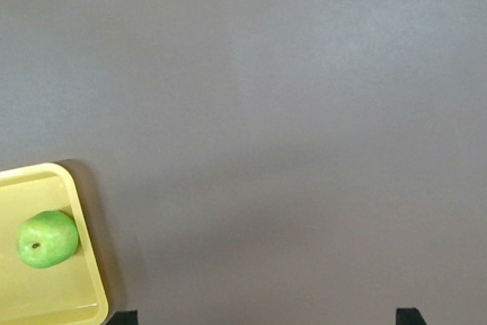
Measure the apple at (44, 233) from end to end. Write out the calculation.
Real size ≈ 7.4 cm
Edges: (35, 215), (58, 262)
Size in pixels = √((58 − 35)² + (262 − 215)²) = 52 px
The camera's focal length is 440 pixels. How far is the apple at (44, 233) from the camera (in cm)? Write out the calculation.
Distance from the camera = focal length × real size / size in pixels = 440 × 7.4 / 52 = 62.6 cm
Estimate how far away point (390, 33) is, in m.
0.611
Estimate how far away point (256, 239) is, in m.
0.670
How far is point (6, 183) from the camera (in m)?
0.659
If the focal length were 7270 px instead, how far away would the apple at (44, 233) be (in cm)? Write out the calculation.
Distance from the camera = focal length × real size / size in pixels = 7270 × 7.4 / 52 = 1034.6 cm
